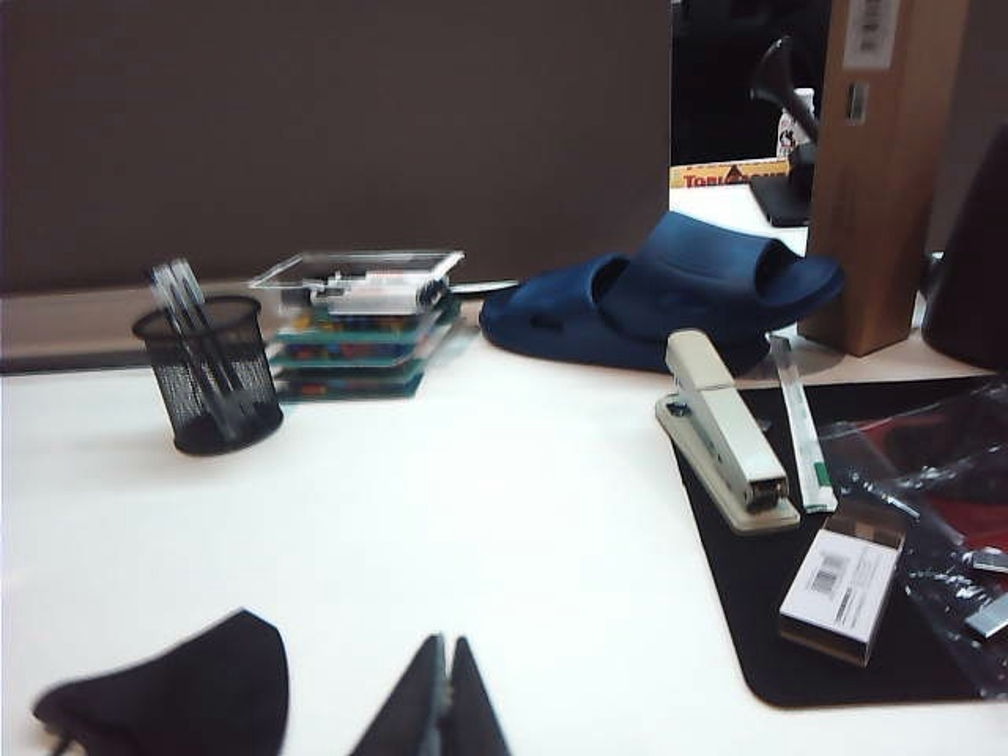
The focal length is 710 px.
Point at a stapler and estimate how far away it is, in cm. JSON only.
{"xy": [725, 433], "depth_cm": 41.8}
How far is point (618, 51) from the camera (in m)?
0.69
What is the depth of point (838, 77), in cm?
54.5
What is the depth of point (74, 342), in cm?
80.9
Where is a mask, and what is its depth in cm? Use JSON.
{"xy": [181, 693], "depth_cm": 33.5}
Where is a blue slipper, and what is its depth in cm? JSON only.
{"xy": [660, 292], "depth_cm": 57.1}
